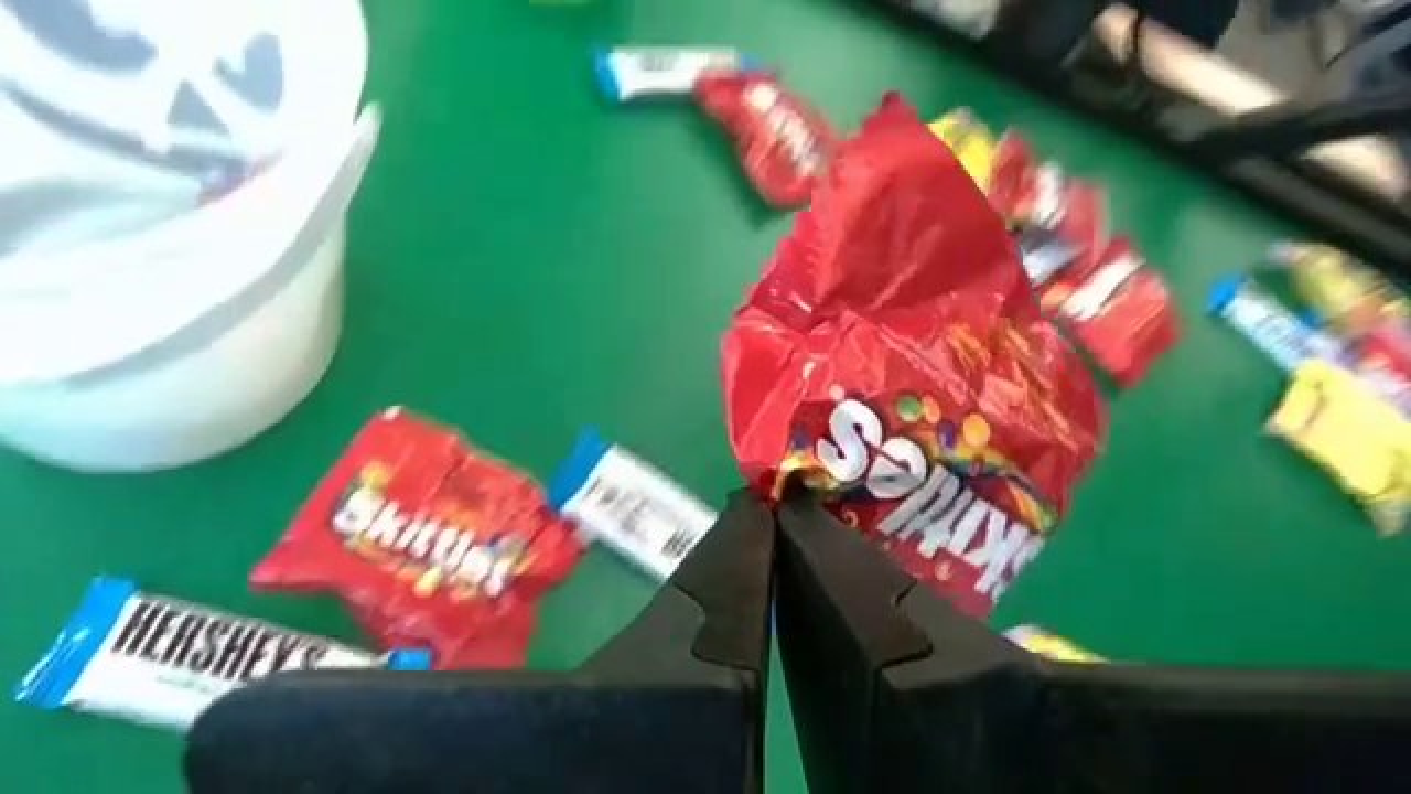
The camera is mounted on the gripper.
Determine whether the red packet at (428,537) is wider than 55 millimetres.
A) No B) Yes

B

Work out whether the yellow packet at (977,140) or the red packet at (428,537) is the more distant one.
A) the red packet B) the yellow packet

B

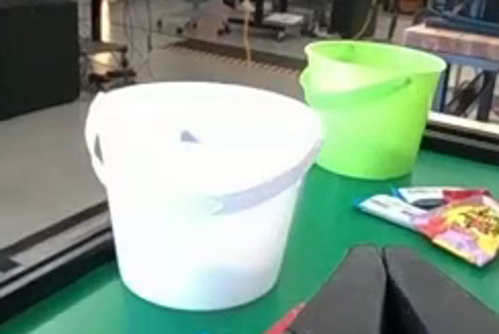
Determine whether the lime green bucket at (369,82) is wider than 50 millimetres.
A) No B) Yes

B

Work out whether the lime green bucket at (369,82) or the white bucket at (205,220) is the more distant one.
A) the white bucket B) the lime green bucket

B

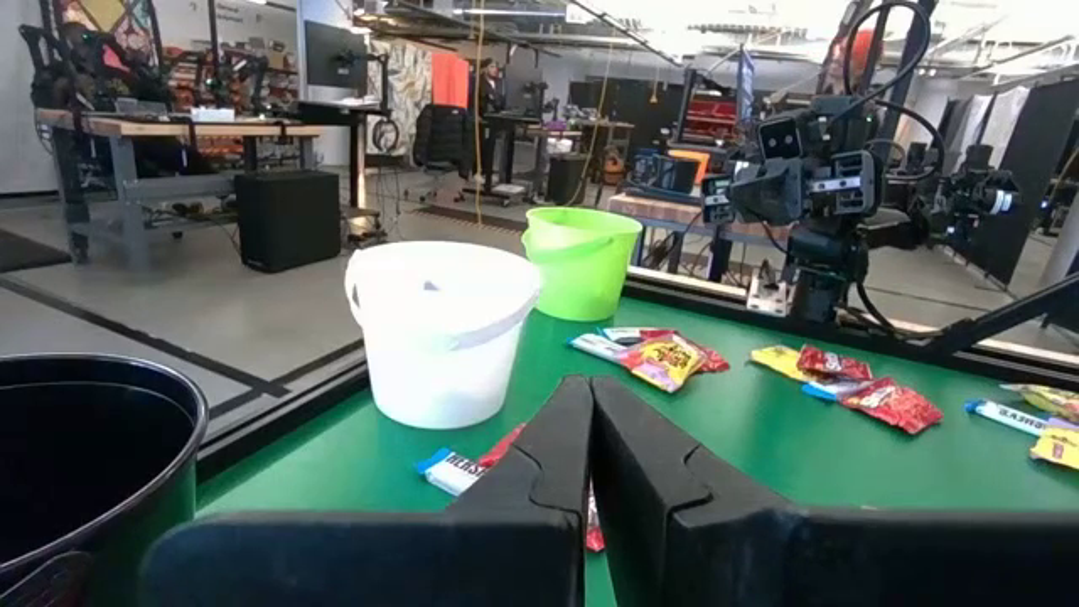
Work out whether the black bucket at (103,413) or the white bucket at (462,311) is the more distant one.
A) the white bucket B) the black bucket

A

